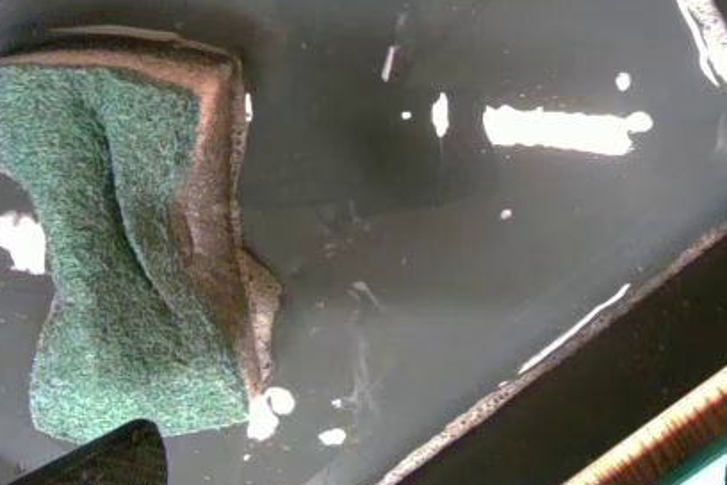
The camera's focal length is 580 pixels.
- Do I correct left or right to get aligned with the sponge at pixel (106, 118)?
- From what I can see, left.
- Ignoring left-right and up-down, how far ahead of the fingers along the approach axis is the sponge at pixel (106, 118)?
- Close to 0.052 metres.
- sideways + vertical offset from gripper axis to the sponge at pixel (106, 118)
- It's 0.072 metres left and 0.043 metres up.
